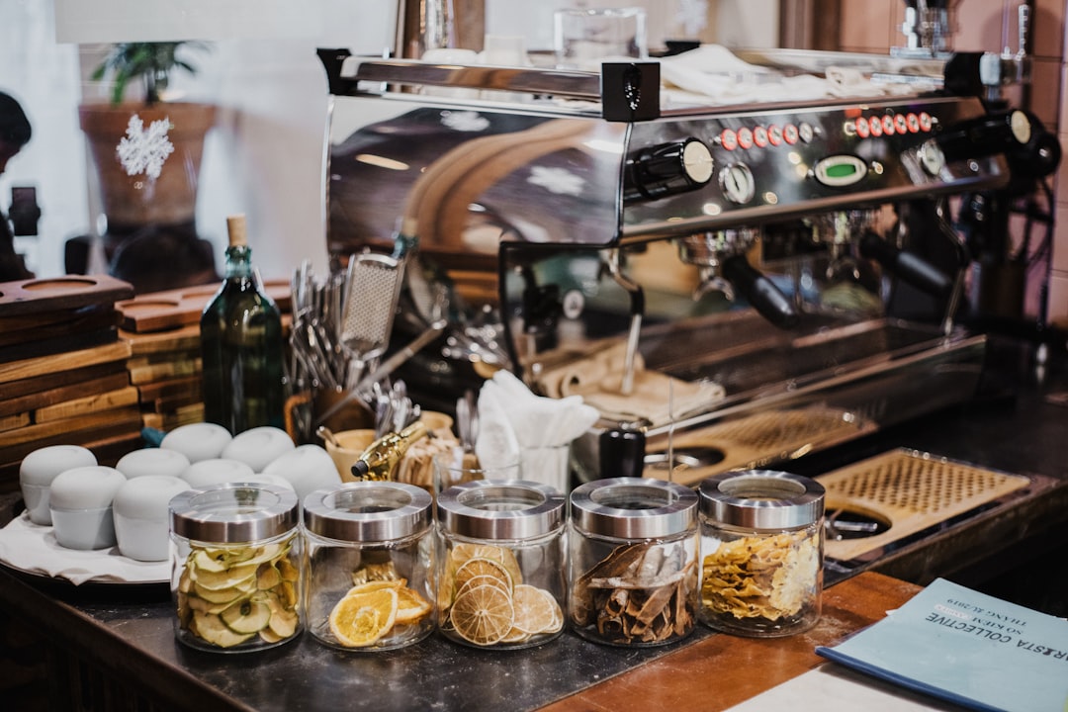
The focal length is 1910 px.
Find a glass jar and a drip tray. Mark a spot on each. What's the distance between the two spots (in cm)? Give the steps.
Glass jar: at (371, 565), depth ≈ 165.6 cm
Drip tray: at (904, 498), depth ≈ 201.9 cm
Difference across the image ≈ 53.3 cm
Depth difference = 201.9 − 165.6 = 36.3 cm
Distance = √(difference across the image² + depth difference²) = √(53.3² + 36.3²) = 64.5 cm
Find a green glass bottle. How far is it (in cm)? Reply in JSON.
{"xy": [241, 345], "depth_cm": 202.6}
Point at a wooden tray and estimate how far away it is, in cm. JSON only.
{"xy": [182, 306], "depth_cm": 214.4}
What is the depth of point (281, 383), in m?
2.062
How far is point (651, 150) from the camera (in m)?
1.847
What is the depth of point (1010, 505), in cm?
199.2
